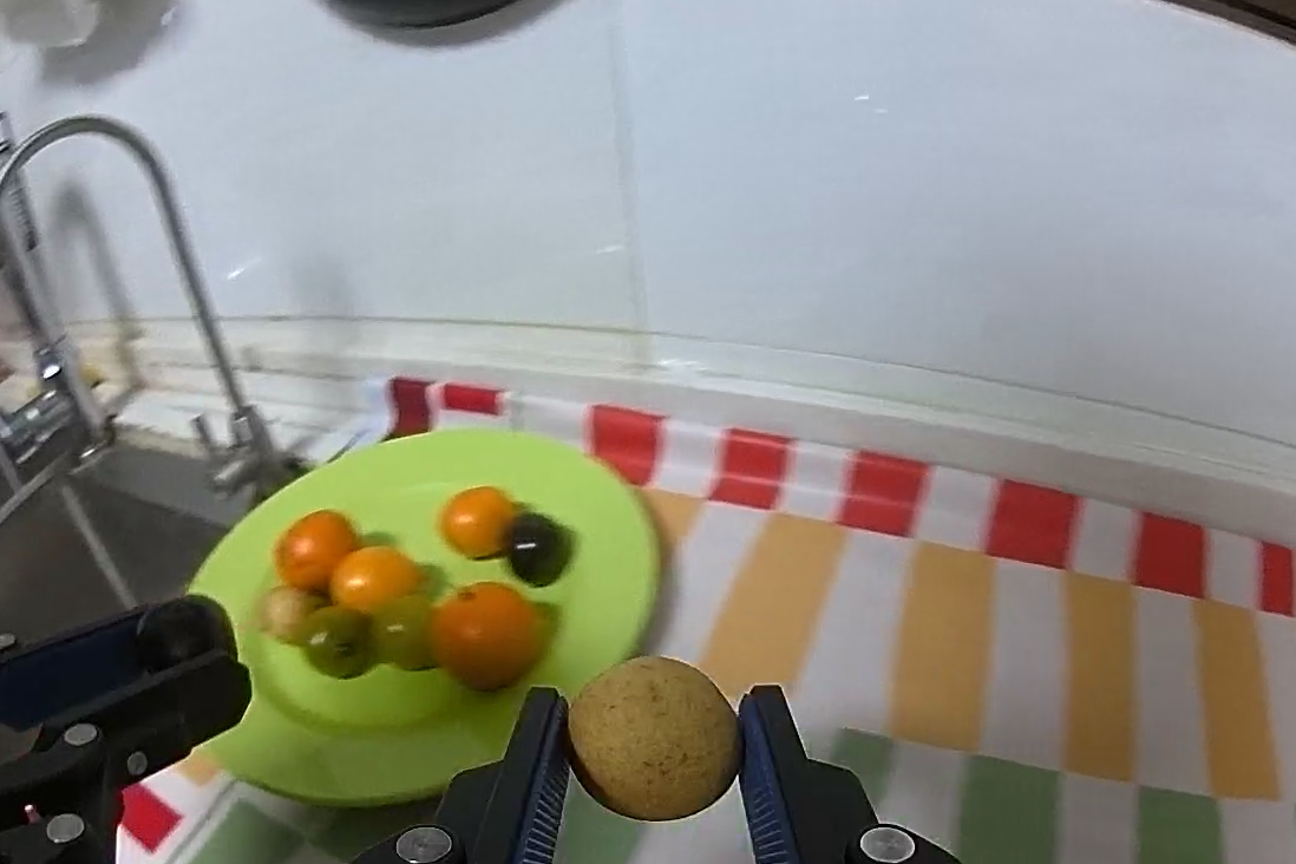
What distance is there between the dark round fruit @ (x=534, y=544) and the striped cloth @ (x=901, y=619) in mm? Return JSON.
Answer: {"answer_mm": 154}
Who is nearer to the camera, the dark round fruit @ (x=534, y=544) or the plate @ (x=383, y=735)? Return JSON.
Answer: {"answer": "plate"}
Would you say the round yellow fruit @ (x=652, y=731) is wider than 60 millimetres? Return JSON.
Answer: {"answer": false}
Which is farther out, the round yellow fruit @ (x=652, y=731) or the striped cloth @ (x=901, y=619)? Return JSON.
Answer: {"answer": "striped cloth"}
